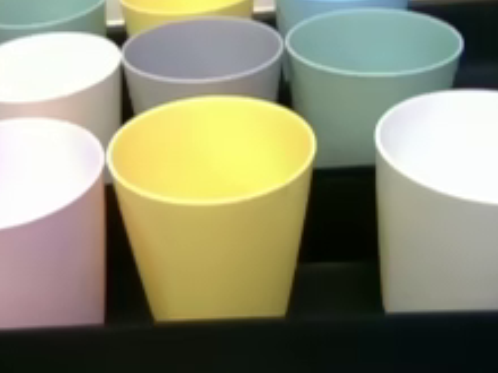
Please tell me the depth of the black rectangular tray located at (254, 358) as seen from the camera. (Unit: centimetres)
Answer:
27.5 centimetres
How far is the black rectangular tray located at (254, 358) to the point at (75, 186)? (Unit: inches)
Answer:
3.8 inches
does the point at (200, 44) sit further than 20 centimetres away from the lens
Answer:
Yep
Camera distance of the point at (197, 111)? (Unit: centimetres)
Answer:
29.8 centimetres
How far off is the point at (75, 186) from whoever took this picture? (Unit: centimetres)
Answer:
28.9 centimetres
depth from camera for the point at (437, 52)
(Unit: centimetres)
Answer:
35.7 centimetres
